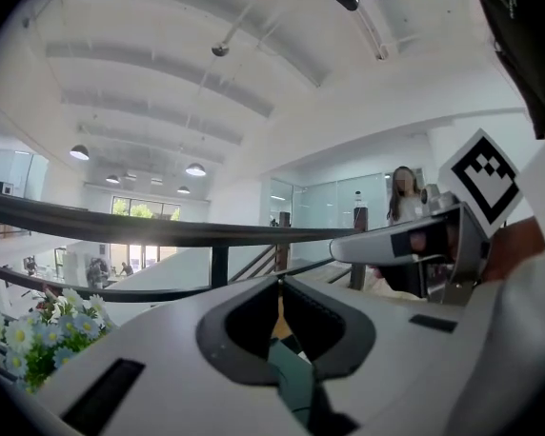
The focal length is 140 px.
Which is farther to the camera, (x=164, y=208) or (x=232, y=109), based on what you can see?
(x=164, y=208)

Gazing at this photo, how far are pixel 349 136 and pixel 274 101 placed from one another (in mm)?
2194

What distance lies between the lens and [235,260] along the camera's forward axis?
2.115 metres

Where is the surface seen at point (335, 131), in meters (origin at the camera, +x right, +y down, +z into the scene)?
(0.934, -1.265, 1.803)

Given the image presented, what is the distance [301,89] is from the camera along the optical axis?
2.257 meters

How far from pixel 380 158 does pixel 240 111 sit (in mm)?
3744

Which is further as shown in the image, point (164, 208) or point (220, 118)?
point (164, 208)

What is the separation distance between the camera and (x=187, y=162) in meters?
5.073

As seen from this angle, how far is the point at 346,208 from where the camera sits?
369.8 centimetres

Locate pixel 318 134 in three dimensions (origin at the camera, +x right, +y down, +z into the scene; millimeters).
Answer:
(741, -1336, 2032)

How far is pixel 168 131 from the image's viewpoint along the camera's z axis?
3394 millimetres

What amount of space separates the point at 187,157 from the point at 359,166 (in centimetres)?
583.7

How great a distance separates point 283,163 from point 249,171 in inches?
51.60

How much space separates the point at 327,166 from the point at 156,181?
6.552 metres

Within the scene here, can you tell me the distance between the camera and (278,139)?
9.240ft

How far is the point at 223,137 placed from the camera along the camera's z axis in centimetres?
390.8

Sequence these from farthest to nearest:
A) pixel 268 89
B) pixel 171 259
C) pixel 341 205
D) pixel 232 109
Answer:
pixel 341 205, pixel 232 109, pixel 268 89, pixel 171 259

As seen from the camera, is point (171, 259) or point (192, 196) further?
point (192, 196)

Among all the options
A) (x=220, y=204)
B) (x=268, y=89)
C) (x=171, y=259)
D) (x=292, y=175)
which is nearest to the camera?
(x=171, y=259)

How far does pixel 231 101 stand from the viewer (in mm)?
2690

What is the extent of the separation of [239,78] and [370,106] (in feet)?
8.176

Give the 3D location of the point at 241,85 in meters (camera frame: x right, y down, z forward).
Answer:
(-0.674, -2.775, 2.296)

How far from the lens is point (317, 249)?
431.4 centimetres
